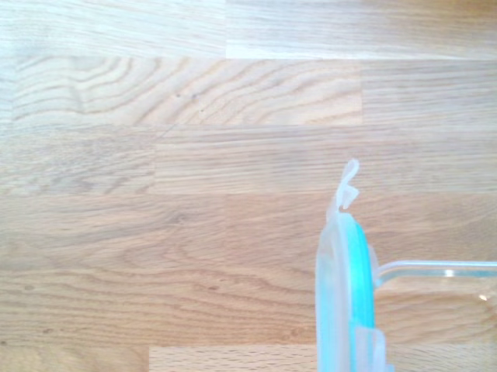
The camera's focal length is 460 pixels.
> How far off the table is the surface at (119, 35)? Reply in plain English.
Measured up from the table, the surface at (119, 35) is at 0.000 meters.
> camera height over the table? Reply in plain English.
The camera is 0.321 meters above the table.
